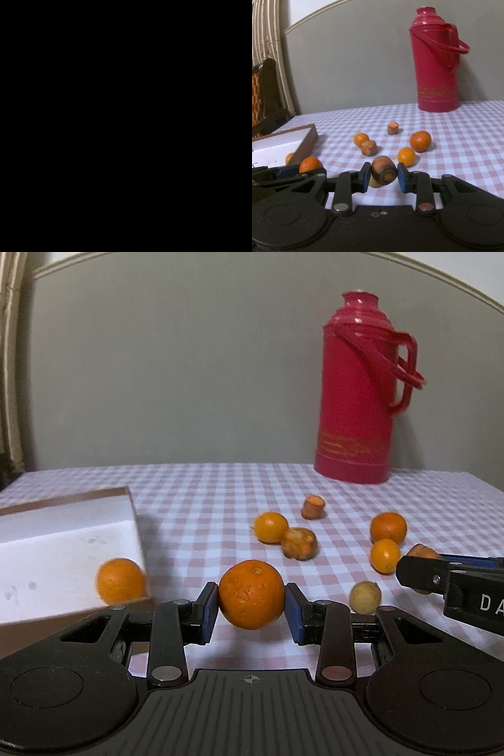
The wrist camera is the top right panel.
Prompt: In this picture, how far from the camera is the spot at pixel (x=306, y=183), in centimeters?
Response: 7.9

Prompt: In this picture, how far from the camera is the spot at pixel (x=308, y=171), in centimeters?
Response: 16.2

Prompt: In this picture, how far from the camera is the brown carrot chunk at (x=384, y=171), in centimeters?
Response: 12.9

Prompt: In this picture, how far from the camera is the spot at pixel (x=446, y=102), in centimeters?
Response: 42.0

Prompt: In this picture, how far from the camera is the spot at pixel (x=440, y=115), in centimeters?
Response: 41.8

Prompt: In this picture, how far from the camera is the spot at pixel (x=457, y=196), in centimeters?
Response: 5.8

